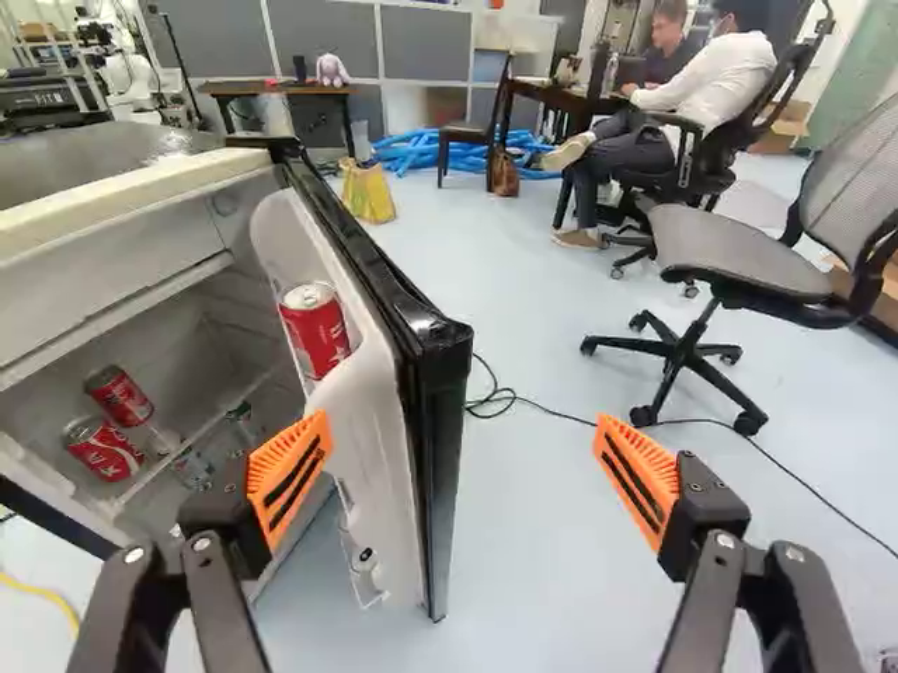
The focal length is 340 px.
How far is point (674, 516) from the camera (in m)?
0.115
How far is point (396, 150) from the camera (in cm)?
316.3
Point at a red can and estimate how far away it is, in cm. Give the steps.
Location: (110, 386)
Opposite edges: (95, 371), (145, 421)
Span in pixels = √((145 − 95)² + (421 − 371)²) = 71 px
Physical span ≈ 10.9 cm
Distance = focal length × physical span / span in pixels = 340 × 10.9 / 71 = 52.2 cm
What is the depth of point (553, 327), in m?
1.540
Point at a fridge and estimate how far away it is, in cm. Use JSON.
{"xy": [155, 241], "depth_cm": 43.3}
